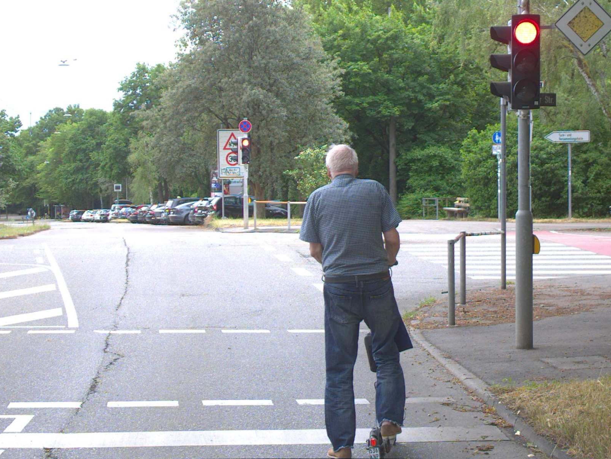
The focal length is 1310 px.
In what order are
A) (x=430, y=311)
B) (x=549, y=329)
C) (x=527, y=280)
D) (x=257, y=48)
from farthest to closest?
(x=257, y=48) → (x=527, y=280) → (x=430, y=311) → (x=549, y=329)

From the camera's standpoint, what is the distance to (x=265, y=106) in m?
51.1

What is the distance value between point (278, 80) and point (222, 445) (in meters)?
43.6

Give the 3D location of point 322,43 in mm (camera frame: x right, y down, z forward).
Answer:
(664, -7324, 51992)

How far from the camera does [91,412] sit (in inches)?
366

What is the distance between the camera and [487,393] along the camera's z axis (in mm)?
10047

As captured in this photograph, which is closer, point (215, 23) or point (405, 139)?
point (215, 23)

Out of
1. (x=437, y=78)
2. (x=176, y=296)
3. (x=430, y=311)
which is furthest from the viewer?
(x=437, y=78)

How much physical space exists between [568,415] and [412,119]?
176ft

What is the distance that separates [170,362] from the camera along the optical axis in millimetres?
12038

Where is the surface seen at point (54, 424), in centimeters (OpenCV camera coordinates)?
(-169, 130, 881)

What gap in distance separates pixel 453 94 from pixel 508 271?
38498mm

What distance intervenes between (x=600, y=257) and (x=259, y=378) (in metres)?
17.1

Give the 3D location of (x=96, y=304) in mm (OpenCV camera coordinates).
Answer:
(-2782, 983, 17366)

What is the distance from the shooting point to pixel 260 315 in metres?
16.2

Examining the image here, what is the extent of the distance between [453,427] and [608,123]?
3685 centimetres

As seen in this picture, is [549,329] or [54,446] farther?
[549,329]

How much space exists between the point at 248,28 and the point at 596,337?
39.1 m

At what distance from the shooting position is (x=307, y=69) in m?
52.5

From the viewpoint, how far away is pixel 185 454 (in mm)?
7840

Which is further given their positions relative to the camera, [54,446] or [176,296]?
[176,296]

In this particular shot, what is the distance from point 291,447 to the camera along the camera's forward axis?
807 cm

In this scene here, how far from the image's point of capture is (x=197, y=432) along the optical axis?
338 inches
